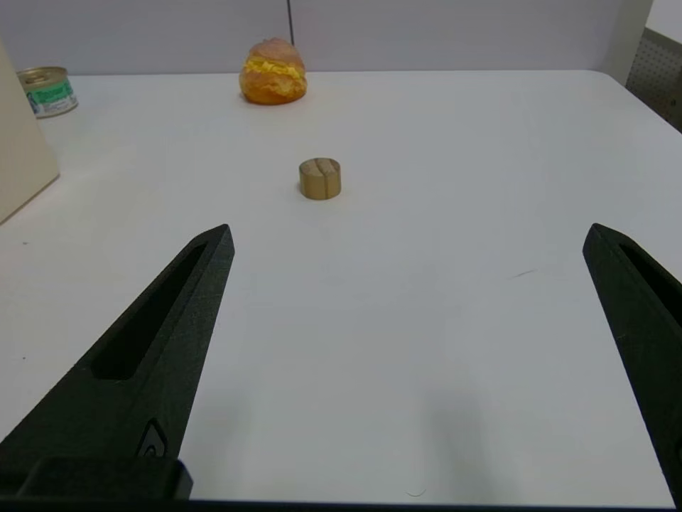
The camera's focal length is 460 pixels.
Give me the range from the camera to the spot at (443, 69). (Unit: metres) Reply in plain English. Measured from the camera, the spot at (443, 69) is 0.587 m away.
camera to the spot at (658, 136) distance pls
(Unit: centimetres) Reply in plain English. The spot at (658, 136) is at a depth of 41.7 cm.
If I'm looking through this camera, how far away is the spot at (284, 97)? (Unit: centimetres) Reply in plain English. Measured from the camera, the spot at (284, 97) is 51.3 cm away.
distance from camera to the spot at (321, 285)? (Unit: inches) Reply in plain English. The camera sees the spot at (321, 285) at a depth of 11.1 in.
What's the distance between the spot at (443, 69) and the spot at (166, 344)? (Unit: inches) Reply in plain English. The segment joining the spot at (443, 69) and the spot at (166, 344) has a length of 23.3 in.
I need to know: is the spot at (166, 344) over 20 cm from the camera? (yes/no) no
